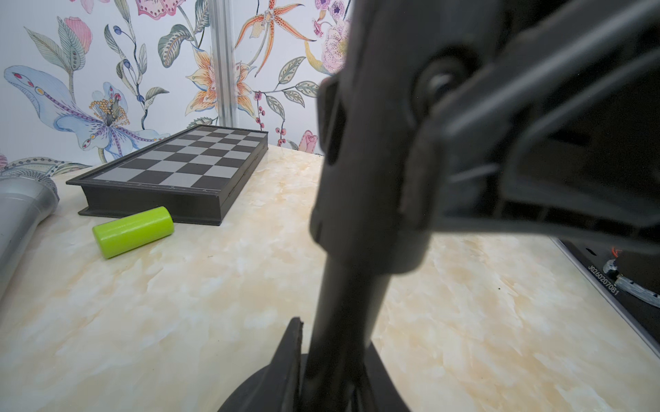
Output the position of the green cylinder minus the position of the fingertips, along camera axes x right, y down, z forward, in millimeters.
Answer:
[-183, -23, 123]
